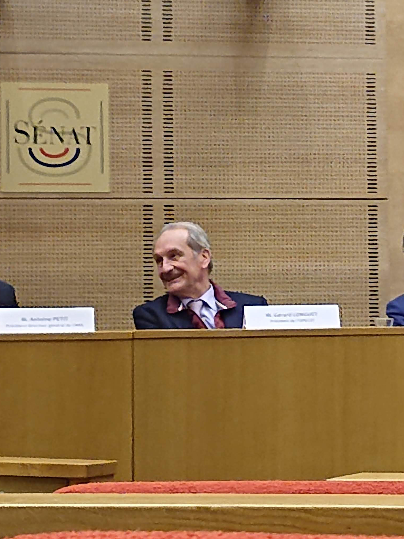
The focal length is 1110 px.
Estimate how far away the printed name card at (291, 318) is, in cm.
414.8
